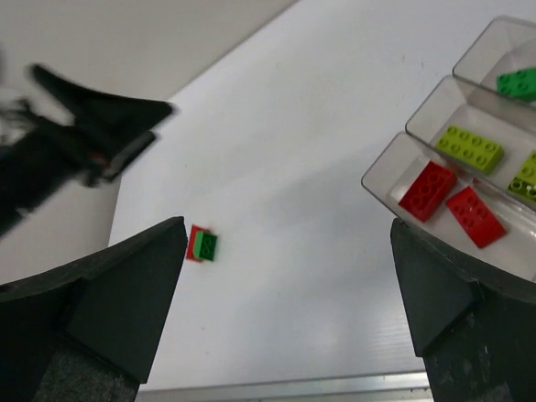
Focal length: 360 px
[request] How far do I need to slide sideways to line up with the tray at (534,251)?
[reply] Right: 226 millimeters.
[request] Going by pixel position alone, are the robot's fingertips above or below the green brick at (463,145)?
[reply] Below.
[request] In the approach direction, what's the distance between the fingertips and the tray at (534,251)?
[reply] 86 millimeters.
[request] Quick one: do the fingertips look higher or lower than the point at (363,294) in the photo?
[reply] Higher.
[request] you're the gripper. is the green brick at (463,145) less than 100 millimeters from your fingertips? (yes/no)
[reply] No.
